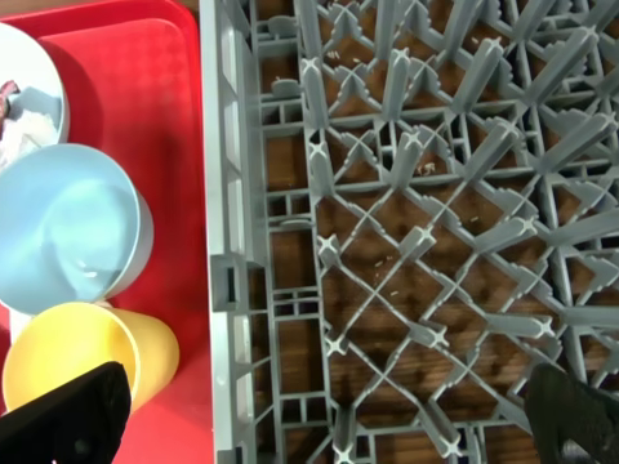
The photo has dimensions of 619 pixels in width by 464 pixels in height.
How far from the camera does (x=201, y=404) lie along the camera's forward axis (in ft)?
0.985

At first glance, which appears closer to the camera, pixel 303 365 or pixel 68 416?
pixel 68 416

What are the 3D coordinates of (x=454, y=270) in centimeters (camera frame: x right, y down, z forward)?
(10.4, 2.7, 29.4)

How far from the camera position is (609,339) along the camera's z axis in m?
0.264

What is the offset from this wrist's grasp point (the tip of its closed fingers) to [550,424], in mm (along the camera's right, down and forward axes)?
(46, 5, -11)

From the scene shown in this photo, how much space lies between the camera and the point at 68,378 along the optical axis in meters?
0.277

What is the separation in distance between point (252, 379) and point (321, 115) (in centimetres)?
17.7

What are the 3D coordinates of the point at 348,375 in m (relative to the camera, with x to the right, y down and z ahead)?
(0.028, 0.099, 0.288)

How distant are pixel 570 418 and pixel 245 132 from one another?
24.2 cm

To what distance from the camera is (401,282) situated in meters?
0.295

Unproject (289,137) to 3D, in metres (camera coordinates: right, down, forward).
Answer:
(-0.015, -0.074, 0.327)

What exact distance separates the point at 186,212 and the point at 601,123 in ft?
0.914

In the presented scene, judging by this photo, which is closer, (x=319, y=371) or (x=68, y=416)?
(x=68, y=416)

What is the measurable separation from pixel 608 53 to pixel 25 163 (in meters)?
0.429

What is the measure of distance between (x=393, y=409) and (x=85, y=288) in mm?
242

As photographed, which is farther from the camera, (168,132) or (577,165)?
(168,132)

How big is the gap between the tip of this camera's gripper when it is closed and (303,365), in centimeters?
20.8

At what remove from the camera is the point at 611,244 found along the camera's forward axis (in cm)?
28.2

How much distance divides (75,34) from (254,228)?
0.830 ft

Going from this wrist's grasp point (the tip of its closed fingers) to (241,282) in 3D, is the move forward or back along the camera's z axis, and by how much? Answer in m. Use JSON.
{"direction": "forward", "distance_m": 0.146}

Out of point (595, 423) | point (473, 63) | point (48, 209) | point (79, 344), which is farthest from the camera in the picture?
point (48, 209)

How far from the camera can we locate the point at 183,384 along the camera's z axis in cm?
30.4

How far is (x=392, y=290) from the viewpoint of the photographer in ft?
0.968

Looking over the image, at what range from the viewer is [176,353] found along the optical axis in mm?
301

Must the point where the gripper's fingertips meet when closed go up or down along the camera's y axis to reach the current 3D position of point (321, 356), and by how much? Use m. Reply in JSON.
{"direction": "down", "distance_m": 0.052}

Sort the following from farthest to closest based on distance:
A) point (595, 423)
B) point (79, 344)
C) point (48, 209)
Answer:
point (48, 209), point (79, 344), point (595, 423)

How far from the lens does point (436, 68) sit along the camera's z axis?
31.9 cm
